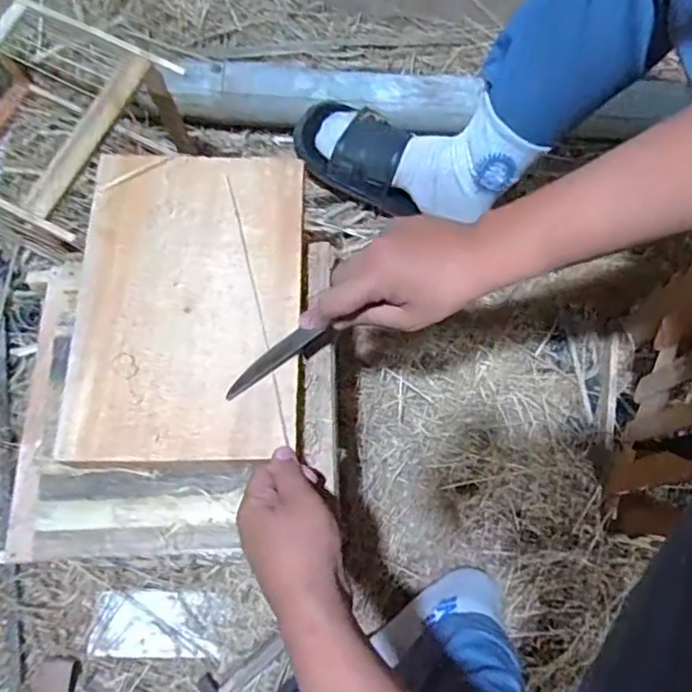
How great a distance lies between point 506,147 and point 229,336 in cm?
39.1

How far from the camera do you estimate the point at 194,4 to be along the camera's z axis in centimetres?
89.4

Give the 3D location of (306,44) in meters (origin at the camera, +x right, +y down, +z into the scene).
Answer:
(-0.062, -0.469, 0.905)

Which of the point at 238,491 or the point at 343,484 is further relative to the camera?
the point at 343,484

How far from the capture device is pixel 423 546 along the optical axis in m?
0.699

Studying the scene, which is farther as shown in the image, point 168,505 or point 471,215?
point 471,215

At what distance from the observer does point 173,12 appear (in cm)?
89.0

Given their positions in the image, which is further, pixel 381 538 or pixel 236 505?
pixel 381 538

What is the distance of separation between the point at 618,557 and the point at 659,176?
487 mm

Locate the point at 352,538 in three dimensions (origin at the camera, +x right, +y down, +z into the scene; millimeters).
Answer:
(8, 223, 673)

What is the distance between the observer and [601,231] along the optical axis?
1.293ft

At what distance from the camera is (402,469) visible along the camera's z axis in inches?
27.29

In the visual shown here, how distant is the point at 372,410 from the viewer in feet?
2.337

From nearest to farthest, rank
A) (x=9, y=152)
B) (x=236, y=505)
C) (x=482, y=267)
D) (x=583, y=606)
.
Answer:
(x=482, y=267) < (x=236, y=505) < (x=583, y=606) < (x=9, y=152)

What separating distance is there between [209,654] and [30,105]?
30.52 inches

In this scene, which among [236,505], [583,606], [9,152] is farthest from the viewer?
[9,152]

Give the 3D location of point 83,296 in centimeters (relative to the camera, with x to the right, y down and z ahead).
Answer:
(-22.5, -4.3, 49.8)

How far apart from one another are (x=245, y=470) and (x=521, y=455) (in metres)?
0.374

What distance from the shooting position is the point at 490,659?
52.0cm

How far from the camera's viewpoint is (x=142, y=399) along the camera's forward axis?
47.6 cm

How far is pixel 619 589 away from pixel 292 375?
0.472m

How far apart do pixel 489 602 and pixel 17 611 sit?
53.0 centimetres

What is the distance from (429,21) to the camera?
2.954 feet
